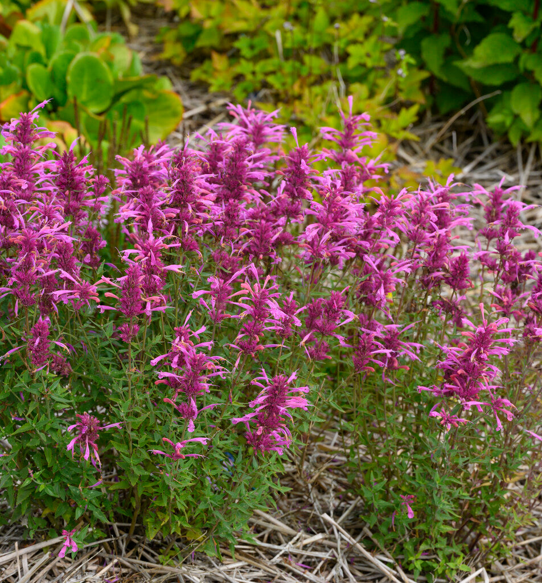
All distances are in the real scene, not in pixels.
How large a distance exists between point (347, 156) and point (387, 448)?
1188 mm

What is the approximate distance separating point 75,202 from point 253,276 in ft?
2.40

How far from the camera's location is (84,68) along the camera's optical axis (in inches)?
190

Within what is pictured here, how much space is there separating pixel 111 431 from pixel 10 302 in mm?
585

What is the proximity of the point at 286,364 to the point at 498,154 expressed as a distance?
4.11 m

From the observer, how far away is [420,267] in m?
2.74

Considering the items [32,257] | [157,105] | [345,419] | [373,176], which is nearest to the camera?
[32,257]

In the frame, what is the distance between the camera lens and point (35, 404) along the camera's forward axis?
83.4 inches

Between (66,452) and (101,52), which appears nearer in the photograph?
(66,452)

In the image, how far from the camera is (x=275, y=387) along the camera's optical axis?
2.03 m

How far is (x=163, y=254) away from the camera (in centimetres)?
223

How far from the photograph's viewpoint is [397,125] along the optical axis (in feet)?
15.9

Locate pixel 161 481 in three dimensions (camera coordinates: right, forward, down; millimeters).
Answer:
(-366, 2186, 634)

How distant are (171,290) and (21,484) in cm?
85

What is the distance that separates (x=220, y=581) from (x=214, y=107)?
14.5ft

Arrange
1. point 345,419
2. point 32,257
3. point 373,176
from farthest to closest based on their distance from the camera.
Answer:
point 345,419 > point 373,176 > point 32,257

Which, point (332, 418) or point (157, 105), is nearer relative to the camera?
point (332, 418)

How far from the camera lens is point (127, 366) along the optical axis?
7.01 feet

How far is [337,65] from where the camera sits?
5.65 meters

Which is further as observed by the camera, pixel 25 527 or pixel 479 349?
pixel 25 527

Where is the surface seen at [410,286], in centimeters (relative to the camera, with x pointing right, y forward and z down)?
(56, 265, -2)

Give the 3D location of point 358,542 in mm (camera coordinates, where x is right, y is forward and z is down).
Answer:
(390, 2900, 1115)

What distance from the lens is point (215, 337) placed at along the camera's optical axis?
2.56m
